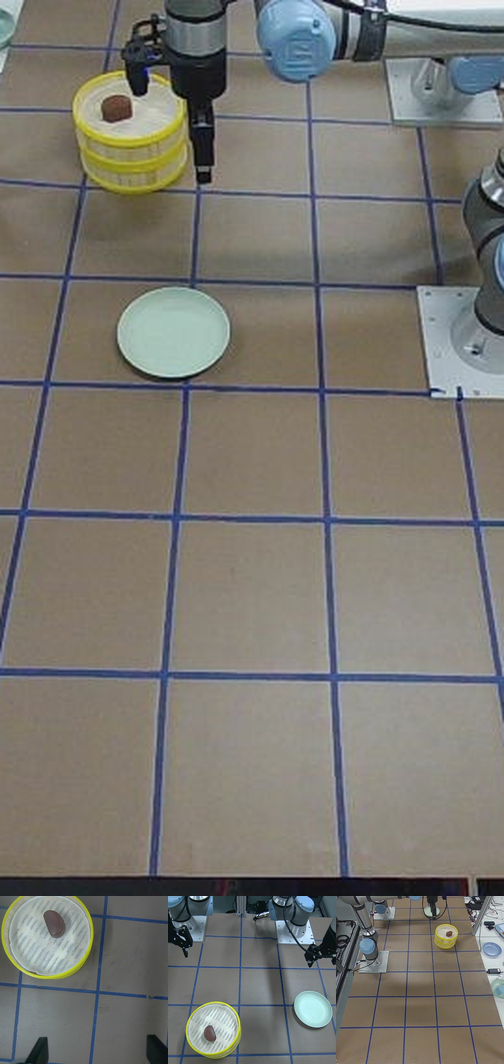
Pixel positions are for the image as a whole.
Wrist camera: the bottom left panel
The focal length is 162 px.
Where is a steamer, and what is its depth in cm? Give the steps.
Position in the image: (41, 955)
Endpoints: (1, 937), (93, 937)
Span in the image = 93 − 1 = 92 px
Real span ≈ 21.9 cm
Depth = focal length × real span ÷ span in the image = 162 × 21.9 ÷ 92 = 38.6 cm
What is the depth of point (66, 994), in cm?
50.4
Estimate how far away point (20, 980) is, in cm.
50.2
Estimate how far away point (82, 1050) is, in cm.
50.6
